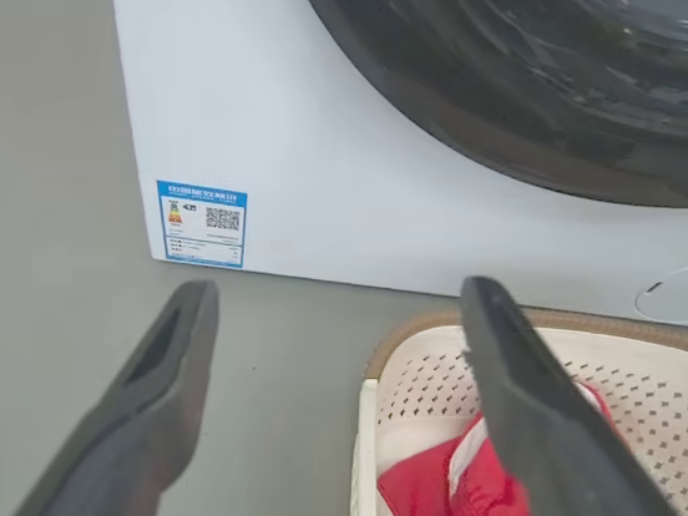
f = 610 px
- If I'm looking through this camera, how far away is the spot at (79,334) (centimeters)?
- In this image, the depth of the spot at (79,334) is roughly 51.6 centimeters.
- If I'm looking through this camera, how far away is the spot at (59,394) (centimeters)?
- In this image, the depth of the spot at (59,394) is roughly 48.9 centimeters.
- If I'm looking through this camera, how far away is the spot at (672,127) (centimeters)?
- In this image, the depth of the spot at (672,127) is roughly 34.5 centimeters.
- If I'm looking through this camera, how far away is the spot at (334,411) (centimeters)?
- In this image, the depth of the spot at (334,411) is roughly 51.4 centimeters.
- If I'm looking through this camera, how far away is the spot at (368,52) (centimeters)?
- In this image, the depth of the spot at (368,52) is roughly 31.9 centimeters.
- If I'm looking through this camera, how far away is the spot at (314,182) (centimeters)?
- In this image, the depth of the spot at (314,182) is roughly 44.3 centimeters.
